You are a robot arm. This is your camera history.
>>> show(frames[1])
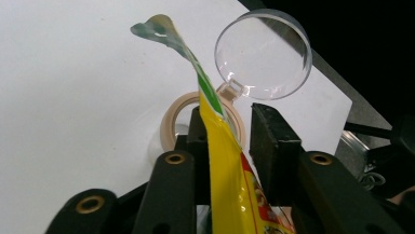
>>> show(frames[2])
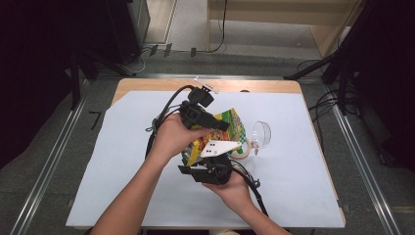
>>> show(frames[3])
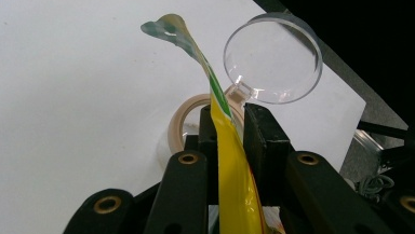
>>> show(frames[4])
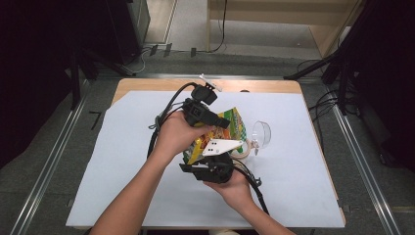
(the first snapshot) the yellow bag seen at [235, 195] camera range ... 0.071 m
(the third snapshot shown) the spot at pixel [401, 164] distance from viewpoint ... 0.428 m
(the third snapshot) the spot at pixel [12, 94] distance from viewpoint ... 0.251 m
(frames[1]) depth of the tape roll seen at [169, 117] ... 0.204 m
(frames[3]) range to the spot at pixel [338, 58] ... 1.383 m
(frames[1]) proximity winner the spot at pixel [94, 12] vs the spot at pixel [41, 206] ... the spot at pixel [41, 206]
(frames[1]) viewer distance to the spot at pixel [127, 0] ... 0.343 m
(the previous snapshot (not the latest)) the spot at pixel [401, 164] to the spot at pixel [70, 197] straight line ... 0.535 m
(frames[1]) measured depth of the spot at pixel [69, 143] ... 0.250 m
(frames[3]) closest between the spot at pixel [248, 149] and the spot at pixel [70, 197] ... the spot at pixel [248, 149]
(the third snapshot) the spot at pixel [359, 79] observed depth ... 1.400 m
